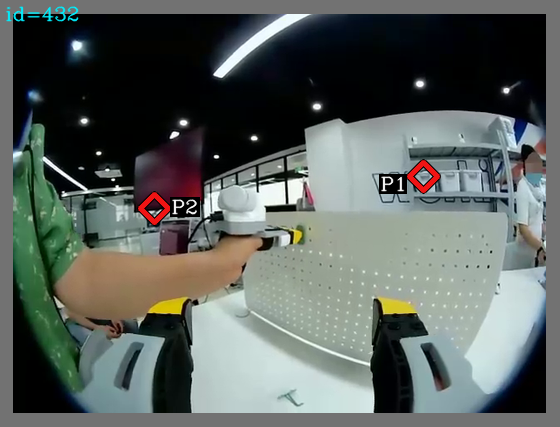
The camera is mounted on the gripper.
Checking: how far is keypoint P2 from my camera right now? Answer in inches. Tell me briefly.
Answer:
It's about 29.8 inches away.
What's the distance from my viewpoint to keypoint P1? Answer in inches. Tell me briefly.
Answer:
57.9 inches or so.
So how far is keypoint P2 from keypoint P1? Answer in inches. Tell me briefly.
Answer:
Estimated: 95.1 inches.
